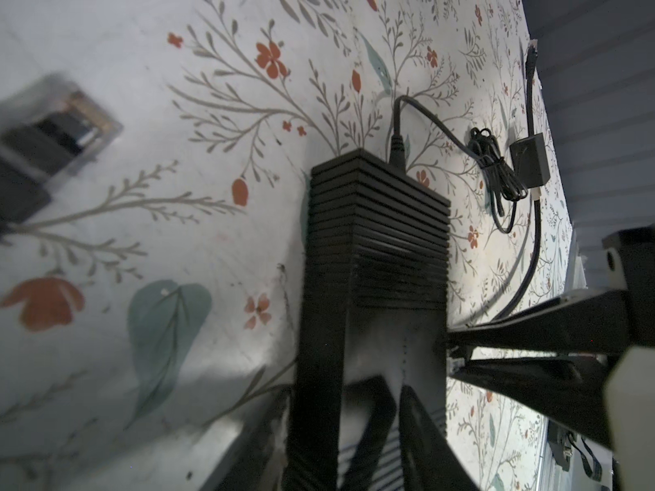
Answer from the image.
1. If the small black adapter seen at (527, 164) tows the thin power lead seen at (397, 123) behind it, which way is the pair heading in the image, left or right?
Right.
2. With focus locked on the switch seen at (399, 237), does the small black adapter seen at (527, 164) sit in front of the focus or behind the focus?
Behind the focus.
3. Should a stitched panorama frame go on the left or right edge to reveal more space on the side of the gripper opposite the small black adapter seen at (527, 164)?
Left.
